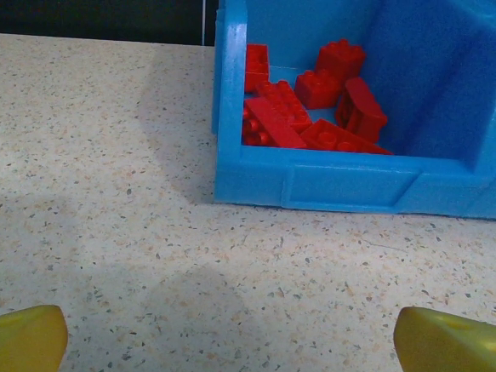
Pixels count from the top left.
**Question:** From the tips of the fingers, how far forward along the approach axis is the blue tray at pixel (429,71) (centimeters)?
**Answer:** 17.4

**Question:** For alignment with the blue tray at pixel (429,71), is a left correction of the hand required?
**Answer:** no

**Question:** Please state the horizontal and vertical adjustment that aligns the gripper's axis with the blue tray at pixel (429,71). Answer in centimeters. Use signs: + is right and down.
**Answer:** [13.5, -5.1]

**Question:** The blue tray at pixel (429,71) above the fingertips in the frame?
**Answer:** yes

